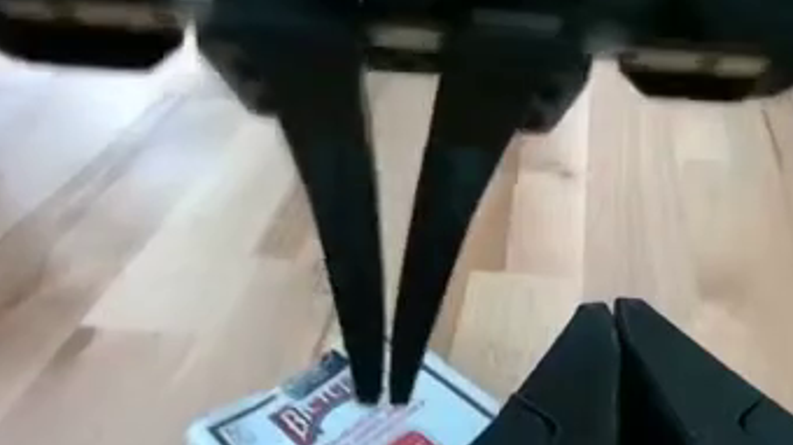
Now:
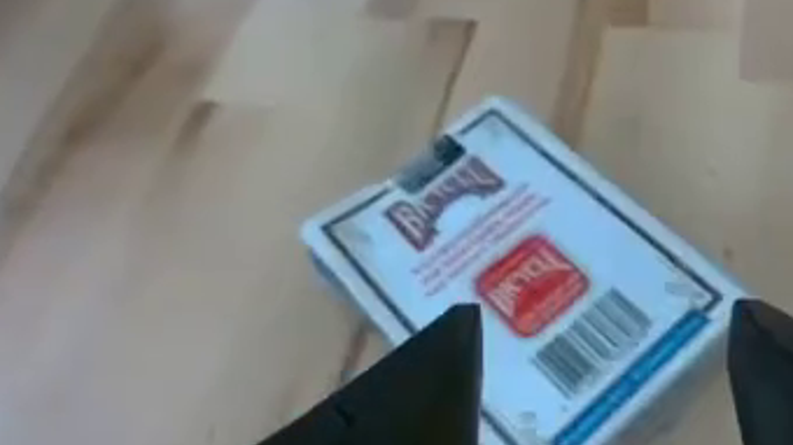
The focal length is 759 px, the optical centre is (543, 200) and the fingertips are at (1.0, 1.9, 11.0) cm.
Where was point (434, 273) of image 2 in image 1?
out of view
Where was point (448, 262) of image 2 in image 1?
out of view
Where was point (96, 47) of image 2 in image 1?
out of view
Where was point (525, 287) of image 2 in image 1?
out of view
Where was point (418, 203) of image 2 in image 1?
[303, 408]
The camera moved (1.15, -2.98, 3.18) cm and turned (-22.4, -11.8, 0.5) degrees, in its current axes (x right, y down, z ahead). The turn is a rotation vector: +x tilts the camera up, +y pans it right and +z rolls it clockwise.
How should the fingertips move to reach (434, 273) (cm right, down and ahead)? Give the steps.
Match in image 1: out of view, so can't triangulate
Estimated depth: about 18.1 cm
Right of the camera = (x - centre x) * depth / focal length = (434 - 543) * 18.1 / 759 = -2.6 cm
Down from the camera = (y - centre y) * depth / focal length = (273 - 200) * 18.1 / 759 = 1.7 cm
From the fingertips = (right, down, depth) - fingertips = (-2.6, 1.7, 18.1) - (1.0, 1.9, 11.0) = (-3.6, -0.2, 7.1) cm
Would the fingertips close on that exact spot? no
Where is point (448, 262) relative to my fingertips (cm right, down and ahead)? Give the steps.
Match in image 1: out of view, so can't triangulate
Estimated depth: about 18.3 cm
Right of the camera = (x - centre x) * depth / focal length = (448 - 543) * 18.3 / 759 = -2.3 cm
Down from the camera = (y - centre y) * depth / focal length = (262 - 200) * 18.3 / 759 = 1.5 cm
From the fingertips = (right, down, depth) - fingertips = (-2.3, 1.5, 18.3) - (1.0, 1.9, 11.0) = (-3.3, -0.4, 7.3) cm
Would the fingertips close on that exact spot? no
